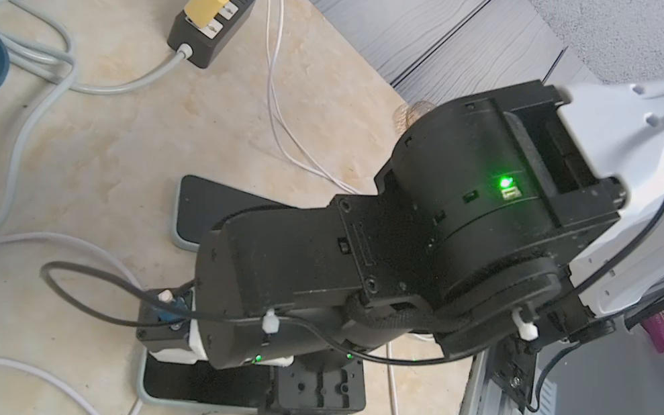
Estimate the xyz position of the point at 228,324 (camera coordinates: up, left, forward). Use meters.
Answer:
(-0.041, 0.038, 0.166)

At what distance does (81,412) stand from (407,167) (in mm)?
262

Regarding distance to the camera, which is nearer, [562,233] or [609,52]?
[562,233]

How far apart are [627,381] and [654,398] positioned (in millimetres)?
74

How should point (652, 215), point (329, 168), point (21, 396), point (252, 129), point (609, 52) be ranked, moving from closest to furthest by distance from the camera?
point (652, 215) → point (21, 396) → point (252, 129) → point (329, 168) → point (609, 52)

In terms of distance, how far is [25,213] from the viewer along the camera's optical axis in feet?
1.088

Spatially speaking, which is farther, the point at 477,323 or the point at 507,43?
the point at 507,43

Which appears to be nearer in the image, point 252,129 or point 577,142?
point 577,142

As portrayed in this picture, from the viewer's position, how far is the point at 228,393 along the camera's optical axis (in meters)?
0.342

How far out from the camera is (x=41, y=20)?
423mm

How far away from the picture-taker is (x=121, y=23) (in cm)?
47.7

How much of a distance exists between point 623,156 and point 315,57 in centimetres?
53.2

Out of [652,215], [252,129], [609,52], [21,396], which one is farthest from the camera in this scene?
[609,52]

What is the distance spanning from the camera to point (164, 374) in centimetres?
32.3

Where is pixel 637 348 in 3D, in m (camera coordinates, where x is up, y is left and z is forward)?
(-0.228, -0.527, 0.761)

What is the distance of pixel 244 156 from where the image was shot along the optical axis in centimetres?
48.0

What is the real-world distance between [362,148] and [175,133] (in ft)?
0.824

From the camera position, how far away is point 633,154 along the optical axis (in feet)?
0.550

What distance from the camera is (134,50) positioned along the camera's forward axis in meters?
0.468

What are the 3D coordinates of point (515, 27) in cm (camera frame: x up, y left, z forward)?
(26.1, -28.9, 71.5)

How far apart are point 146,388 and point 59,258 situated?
10.9 cm

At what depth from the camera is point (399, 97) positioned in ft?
2.386

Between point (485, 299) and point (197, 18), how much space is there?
0.433 meters
